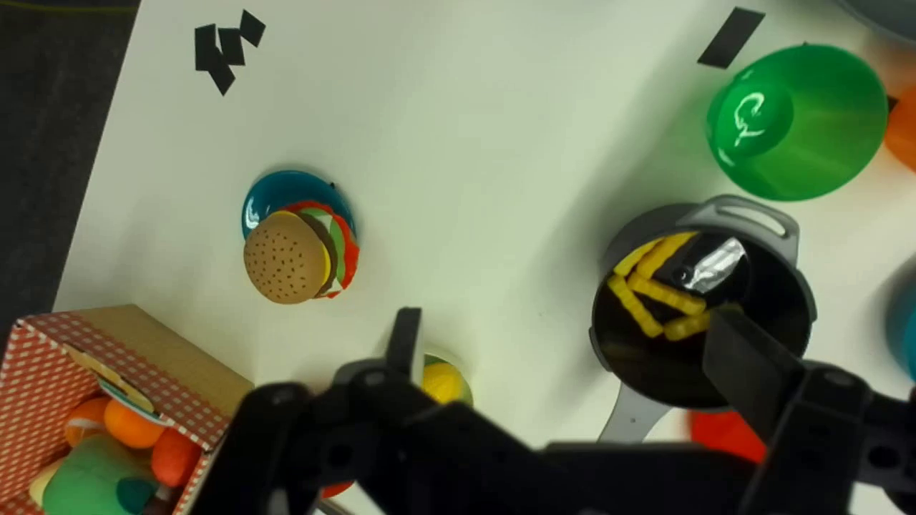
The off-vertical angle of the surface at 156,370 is 14°.
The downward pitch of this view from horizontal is 68°.
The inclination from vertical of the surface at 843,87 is 11°.
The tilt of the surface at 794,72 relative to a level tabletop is 78°.
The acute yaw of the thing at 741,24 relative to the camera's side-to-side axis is 60°.
